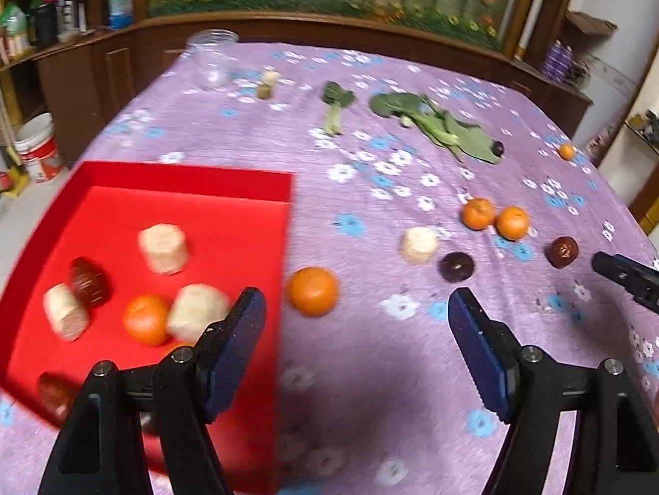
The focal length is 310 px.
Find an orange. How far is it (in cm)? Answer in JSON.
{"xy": [313, 289], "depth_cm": 18.9}
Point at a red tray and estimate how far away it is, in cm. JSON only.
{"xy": [230, 215], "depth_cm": 25.0}
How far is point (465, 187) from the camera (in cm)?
34.2
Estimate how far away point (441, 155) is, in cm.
37.6
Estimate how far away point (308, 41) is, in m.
1.151
